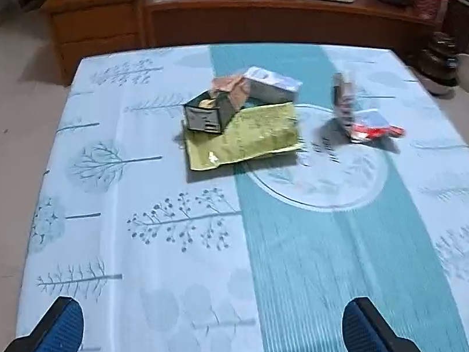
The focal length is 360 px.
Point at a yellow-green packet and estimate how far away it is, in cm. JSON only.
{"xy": [259, 131], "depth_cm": 43.7}
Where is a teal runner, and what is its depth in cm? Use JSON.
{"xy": [314, 262], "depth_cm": 35.7}
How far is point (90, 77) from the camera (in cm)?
57.5
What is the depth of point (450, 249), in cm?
36.0
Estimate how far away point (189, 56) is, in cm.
61.0
